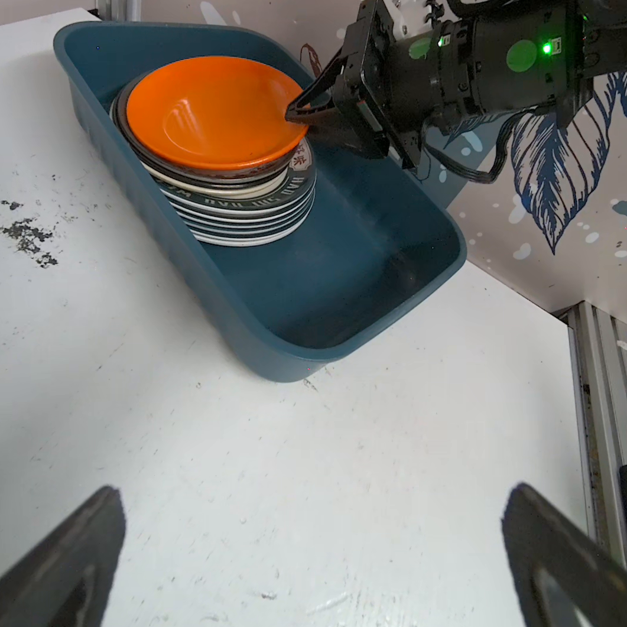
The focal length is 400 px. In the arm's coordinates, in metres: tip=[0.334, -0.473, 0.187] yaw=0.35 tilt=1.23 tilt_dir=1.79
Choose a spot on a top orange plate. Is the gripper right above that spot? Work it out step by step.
Top orange plate: at (207, 113)
Spot straight below the gripper: (199, 596)
Error right in the picture: about -0.061 m, after correcting for the viewing angle (in raw pixels, the point is right of the landing spot)
Error up in the picture: about 0.312 m
Picture right, in the arm's axes = (cos(yaw), sin(yaw)) = (cos(0.35), sin(0.35)) = (0.939, 0.343)
Picture up, in the arm's axes = (-sin(yaw), cos(yaw)) = (-0.343, 0.939)
Move = error right * picture right + error up * picture up = -0.061 * (0.939, 0.343) + 0.312 * (-0.343, 0.939) = (-0.164, 0.272) m
Goal = tip + move = (0.334, -0.473) + (-0.164, 0.272) = (0.170, -0.201) m
Length of the move = sqrt((-0.164)^2 + 0.272^2) = 0.318 m
Lined up (within 0.02 m)? 0.318 >= 0.02, so no
